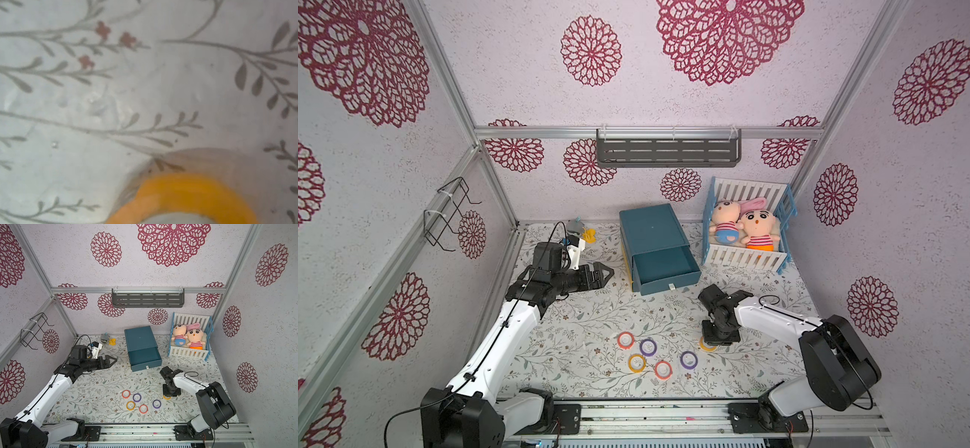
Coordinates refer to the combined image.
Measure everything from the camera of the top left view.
Operator: How far from the camera would you say the spot at pixel (254, 221) is?
A: 7.3 inches
B: 1.7 inches
C: 0.8 inches
D: 3.5 inches
Robot: D: 3.5 inches
Operator: Camera-to-spot at pixel (151, 5) range?
A: 6.2 inches
B: 3.0 inches
C: 12.8 inches
Robot: B: 3.0 inches
Operator: What distance separates the spot at pixel (59, 209) from the camera?
A: 4.6 inches
B: 18.6 inches
C: 2.3 inches
D: 9.2 inches
Robot: A: 4.6 inches
Operator: Which is nearest the camera out of the spot at pixel (150, 69) and the spot at pixel (11, 153)?
A: the spot at pixel (150, 69)
B: the spot at pixel (11, 153)
Robot: A: the spot at pixel (150, 69)
Operator: What is the depth value of the spot at pixel (273, 170)?
A: 2.4 inches
B: 3.5 inches
C: 1.7 inches
Robot: B: 3.5 inches
Operator: Where along the depth axis is the spot at pixel (49, 121), counting from the camera?
A: 6.8 inches
B: 3.9 inches
Robot: B: 3.9 inches
Operator: Give me the direct distance from the spot at pixel (150, 69) to the spot at pixel (59, 209).
A: 1.1 inches
B: 5.2 inches
C: 0.5 inches
D: 2.4 inches
Robot: D: 2.4 inches
